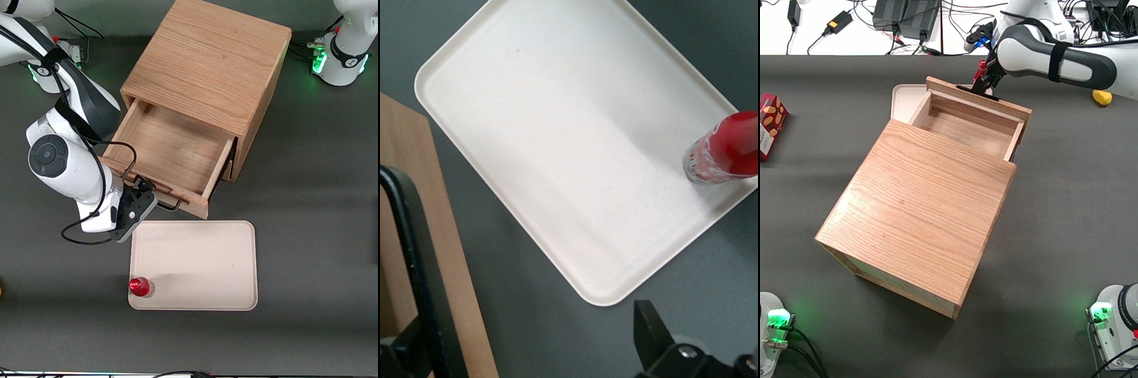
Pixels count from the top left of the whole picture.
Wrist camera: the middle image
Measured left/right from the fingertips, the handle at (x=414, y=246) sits 4.4 centimetres left.
